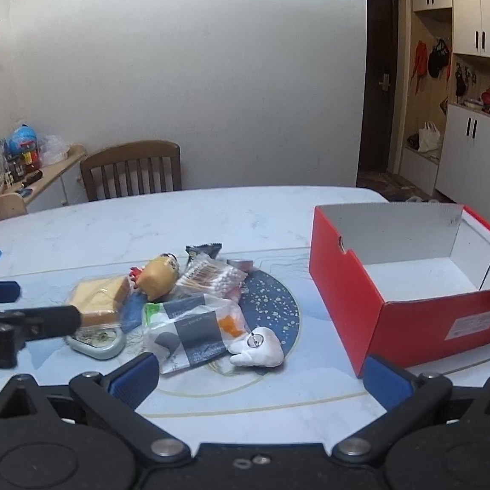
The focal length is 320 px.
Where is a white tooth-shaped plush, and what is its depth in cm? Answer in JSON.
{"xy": [267, 355], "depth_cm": 33.0}
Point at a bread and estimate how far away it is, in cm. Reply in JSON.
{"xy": [99, 299], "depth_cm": 36.6}
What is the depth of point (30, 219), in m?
0.697
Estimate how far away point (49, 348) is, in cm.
35.5
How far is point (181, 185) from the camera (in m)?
1.402
